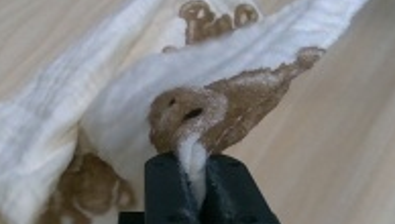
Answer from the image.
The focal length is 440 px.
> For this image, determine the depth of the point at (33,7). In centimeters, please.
31.5
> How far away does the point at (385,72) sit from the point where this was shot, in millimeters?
314
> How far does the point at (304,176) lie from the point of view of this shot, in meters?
0.248
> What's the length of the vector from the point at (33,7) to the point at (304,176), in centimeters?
21.8
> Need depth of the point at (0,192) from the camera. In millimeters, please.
207
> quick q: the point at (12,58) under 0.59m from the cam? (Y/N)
Y
